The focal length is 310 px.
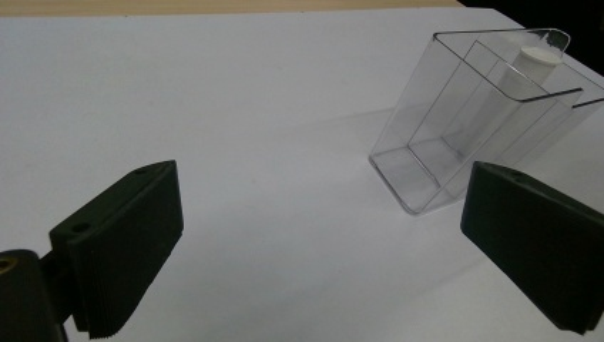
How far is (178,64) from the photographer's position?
26.8 cm

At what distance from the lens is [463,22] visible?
18.66 inches

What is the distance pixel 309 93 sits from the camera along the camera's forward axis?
0.28 meters

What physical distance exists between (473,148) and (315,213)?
0.326 feet

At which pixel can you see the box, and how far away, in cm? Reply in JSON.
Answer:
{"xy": [429, 143], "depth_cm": 19.3}

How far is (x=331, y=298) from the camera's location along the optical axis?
0.17 m

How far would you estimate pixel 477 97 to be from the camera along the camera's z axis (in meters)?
0.15

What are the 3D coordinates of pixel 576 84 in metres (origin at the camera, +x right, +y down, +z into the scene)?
(0.186, -0.059, 0.208)

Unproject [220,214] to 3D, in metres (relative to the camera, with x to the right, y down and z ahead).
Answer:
(-0.050, 0.026, 0.187)

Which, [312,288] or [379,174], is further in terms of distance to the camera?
[379,174]

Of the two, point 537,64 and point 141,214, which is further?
point 537,64

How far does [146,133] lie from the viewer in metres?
0.21

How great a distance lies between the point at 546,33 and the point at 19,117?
0.36 m

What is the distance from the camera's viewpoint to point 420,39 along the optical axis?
0.40 metres

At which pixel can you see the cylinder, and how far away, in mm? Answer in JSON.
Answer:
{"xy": [532, 60], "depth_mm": 222}

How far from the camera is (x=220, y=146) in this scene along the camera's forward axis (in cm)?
22.1

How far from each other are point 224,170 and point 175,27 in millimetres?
186

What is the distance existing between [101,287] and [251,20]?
0.34 meters

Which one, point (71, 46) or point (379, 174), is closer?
point (379, 174)
